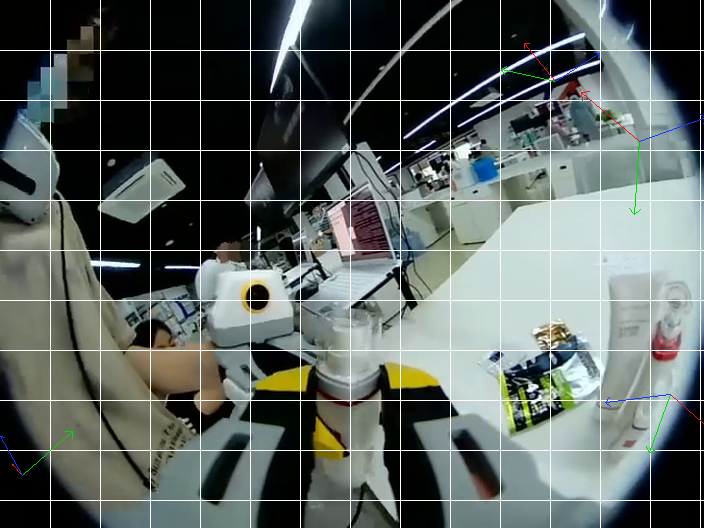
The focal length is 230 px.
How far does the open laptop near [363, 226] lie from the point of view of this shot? Depth: 0.689 metres.
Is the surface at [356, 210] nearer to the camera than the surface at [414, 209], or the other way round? The surface at [356, 210] is the nearer one.
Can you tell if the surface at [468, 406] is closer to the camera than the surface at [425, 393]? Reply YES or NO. NO.
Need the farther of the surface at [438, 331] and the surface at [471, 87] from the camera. The surface at [471, 87] is further.
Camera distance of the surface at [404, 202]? I'd estimate 3.747 metres.
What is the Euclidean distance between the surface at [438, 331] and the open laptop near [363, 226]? Estimated: 0.376 metres.
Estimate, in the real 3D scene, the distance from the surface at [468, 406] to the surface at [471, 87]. Best guess: 5.169 metres.
